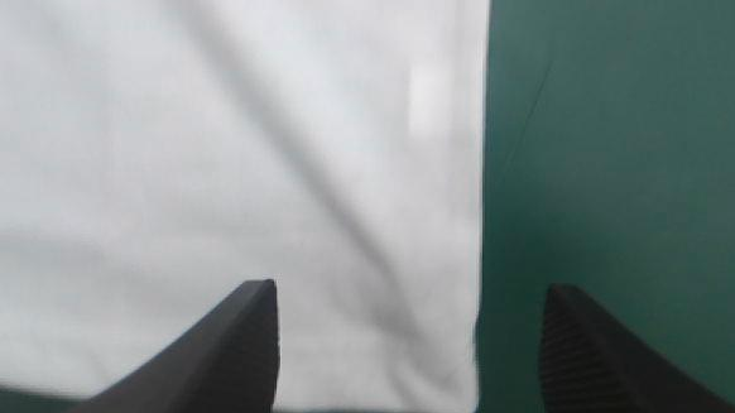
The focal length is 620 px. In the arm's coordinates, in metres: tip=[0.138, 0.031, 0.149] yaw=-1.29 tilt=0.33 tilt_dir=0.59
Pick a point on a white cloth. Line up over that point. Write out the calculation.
White cloth: pixel (243, 71)
Where the gripper would land: (432, 253)
Offset right in the picture: about -0.062 m
Offset up in the picture: about 0.057 m
Picture right, in the arm's axes = (cos(yaw), sin(yaw)) = (cos(-1.29), sin(-1.29)) = (0.277, -0.961)
Picture up, in the arm's axes = (-sin(yaw), cos(yaw)) = (0.961, 0.277)
Move = offset right * picture right + offset up * picture up = -0.062 * (0.277, -0.961) + 0.057 * (0.961, 0.277) = (0.038, 0.075) m
New position = tip + move = (0.138, 0.031) + (0.038, 0.075) = (0.176, 0.106) m
Length of the move = sqrt(0.038^2 + 0.075^2) = 0.084 m
Lined up to begin with (within 0.02 m)? 0.084 >= 0.02, so no
